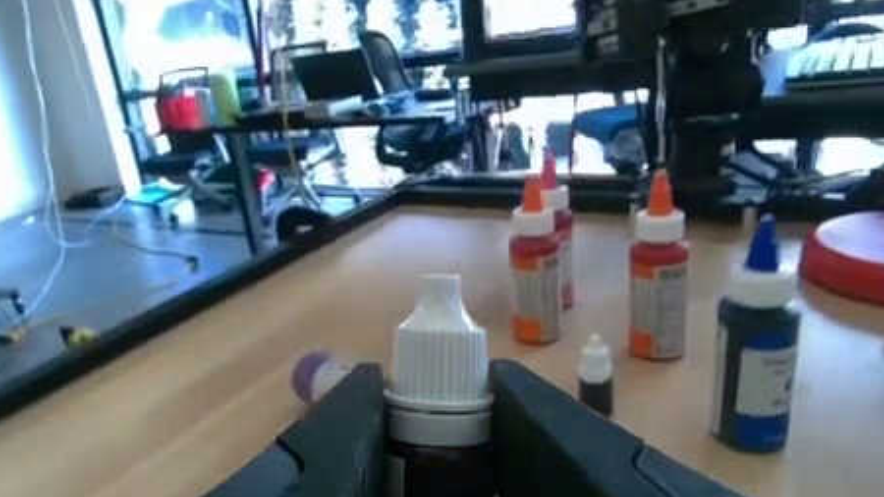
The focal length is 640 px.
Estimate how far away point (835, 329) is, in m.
0.42
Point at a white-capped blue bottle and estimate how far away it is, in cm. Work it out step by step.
Location: (759, 323)
Edge pixels: (750, 450), (764, 216)
Apparent span = √((764 − 750)² + (450 − 216)²) = 234 px
Real span ≈ 11.8 cm
Distance = focal length × real span ÷ apparent span = 640 × 11.8 ÷ 234 = 32.3 cm
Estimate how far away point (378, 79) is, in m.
2.52
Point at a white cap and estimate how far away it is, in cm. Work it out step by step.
Location: (441, 338)
Edge pixels: (440, 276), (440, 411)
Apparent span = 411 − 276 = 135 px
Real span ≈ 2.1 cm
Distance = focal length × real span ÷ apparent span = 640 × 2.1 ÷ 135 = 10.0 cm
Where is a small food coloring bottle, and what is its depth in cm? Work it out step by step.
Location: (659, 250)
Edge pixels: (657, 358), (662, 170)
Apparent span = √((662 − 657)² + (358 − 170)²) = 188 px
Real span ≈ 12.1 cm
Distance = focal length × real span ÷ apparent span = 640 × 12.1 ÷ 188 = 41.2 cm
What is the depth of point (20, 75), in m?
4.60
